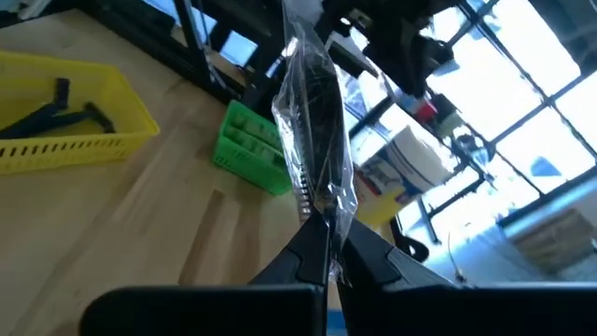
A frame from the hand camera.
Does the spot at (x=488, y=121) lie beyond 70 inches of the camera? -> Yes.
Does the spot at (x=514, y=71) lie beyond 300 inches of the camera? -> No.
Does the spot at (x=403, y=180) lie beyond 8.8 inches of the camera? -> Yes.
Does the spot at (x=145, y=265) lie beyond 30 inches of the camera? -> No.
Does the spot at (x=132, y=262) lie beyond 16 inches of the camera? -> No.
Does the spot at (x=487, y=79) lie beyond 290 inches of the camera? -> No.
